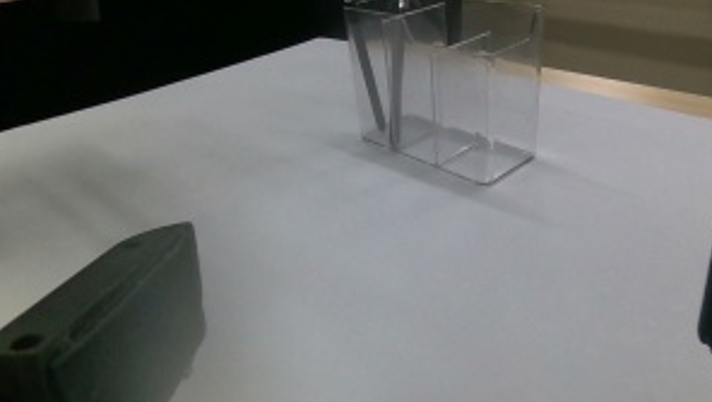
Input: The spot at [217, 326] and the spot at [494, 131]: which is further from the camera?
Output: the spot at [494, 131]
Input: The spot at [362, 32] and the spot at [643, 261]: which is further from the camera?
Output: the spot at [362, 32]
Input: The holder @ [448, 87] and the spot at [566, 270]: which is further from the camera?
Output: the holder @ [448, 87]
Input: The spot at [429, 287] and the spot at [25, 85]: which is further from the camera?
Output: the spot at [25, 85]
